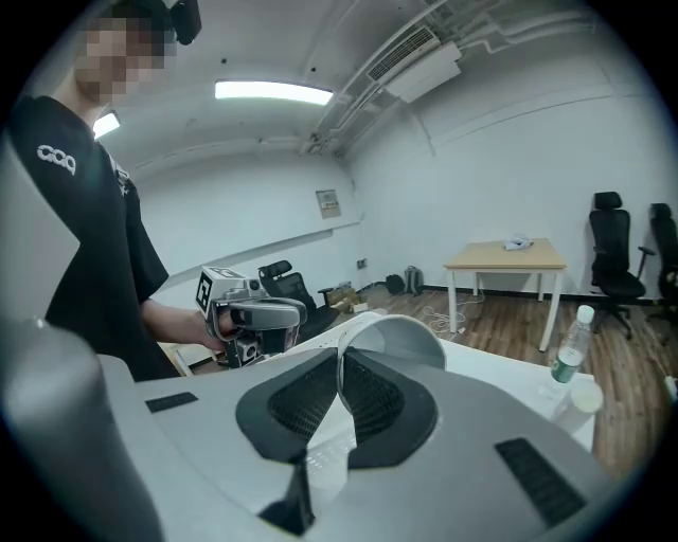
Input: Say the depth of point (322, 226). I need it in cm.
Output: 287.8 centimeters
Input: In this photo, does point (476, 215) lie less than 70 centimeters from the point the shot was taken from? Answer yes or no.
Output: no
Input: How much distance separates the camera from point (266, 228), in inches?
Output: 94.5 inches
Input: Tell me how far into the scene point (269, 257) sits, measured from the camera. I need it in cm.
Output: 249.7 centimeters
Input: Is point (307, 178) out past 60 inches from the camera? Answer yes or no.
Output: yes
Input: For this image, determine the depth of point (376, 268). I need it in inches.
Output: 132.1 inches
